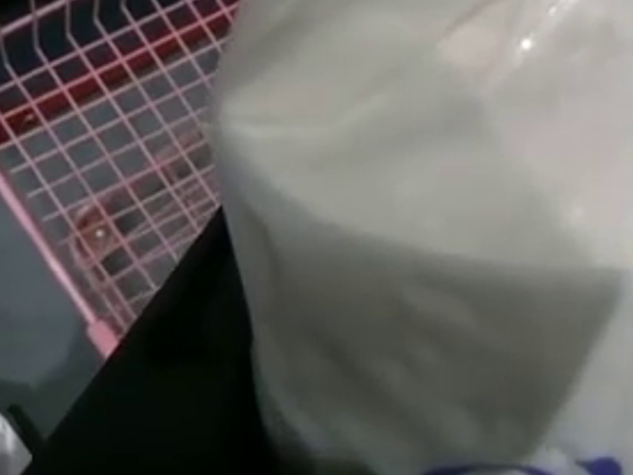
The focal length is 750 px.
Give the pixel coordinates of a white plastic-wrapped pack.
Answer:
[611,150]

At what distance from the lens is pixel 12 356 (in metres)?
1.210

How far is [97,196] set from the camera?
123.5 cm

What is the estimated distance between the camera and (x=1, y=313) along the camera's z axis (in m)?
1.212

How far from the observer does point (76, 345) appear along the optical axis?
1222 mm

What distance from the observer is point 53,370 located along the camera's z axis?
4.002ft

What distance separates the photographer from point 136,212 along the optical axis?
1242 mm
